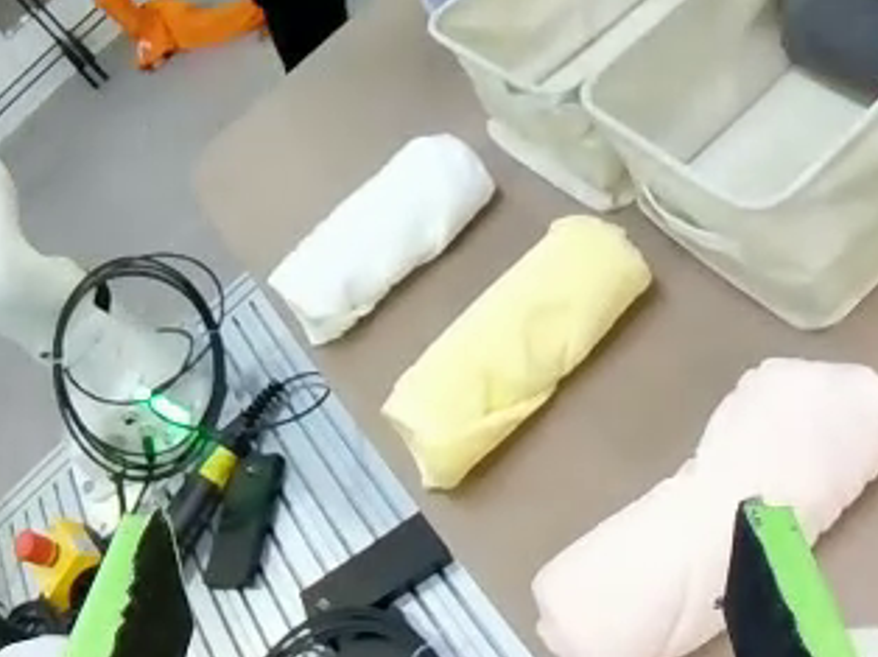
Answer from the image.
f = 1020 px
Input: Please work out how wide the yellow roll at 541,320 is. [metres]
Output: 0.08 metres
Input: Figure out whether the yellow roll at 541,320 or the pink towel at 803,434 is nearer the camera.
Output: the pink towel
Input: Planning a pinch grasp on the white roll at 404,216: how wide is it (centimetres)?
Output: 9 centimetres
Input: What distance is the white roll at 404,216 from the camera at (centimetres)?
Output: 87 centimetres
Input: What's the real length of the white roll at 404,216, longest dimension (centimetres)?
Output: 21 centimetres
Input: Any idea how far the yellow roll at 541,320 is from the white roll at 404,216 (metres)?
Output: 0.21 metres
